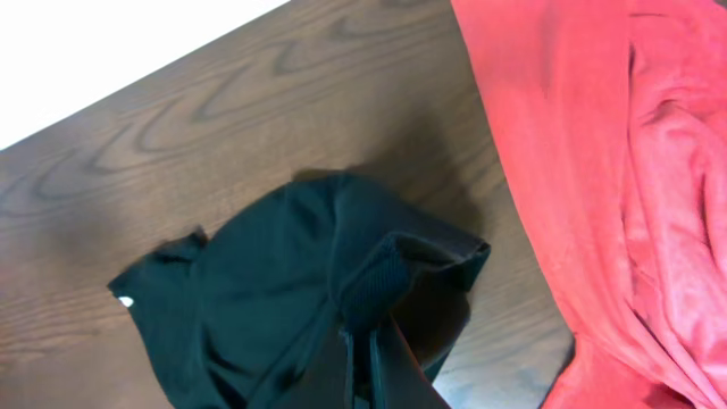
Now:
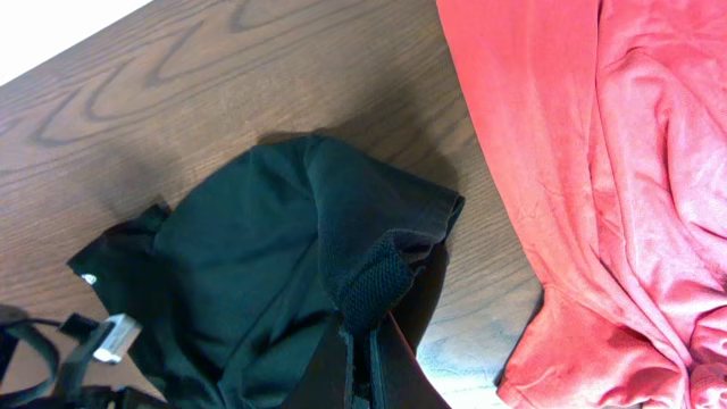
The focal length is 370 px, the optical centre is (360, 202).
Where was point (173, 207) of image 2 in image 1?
[209, 236]
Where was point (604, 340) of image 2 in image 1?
[641, 398]
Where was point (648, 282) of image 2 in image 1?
[688, 339]
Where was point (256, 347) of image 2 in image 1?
[280, 381]
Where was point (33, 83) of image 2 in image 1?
[92, 116]
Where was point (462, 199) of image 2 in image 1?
[490, 244]
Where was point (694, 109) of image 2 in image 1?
out of view
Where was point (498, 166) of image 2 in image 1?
[528, 212]
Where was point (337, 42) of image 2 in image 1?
[373, 87]
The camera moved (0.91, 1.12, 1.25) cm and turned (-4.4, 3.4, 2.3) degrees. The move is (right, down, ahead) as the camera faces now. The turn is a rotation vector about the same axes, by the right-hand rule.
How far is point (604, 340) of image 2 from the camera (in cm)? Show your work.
Match in image 1: (641, 398)
Lens distortion: small
Without the rotation = (641, 398) rotated by (4.4, -3.4, -2.3) degrees = (605, 346)
Disparity in y = 346 - 340 = 6 px, too small to triangulate
Estimated depth ≈ 34.7 cm
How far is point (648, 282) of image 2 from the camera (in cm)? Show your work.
Match in image 1: (688, 339)
Lens distortion: small
Without the rotation = (688, 339) rotated by (4.4, -3.4, -2.3) degrees = (648, 290)
Disparity in y = 290 - 282 = 8 px, too small to triangulate
Estimated depth ≈ 34.9 cm
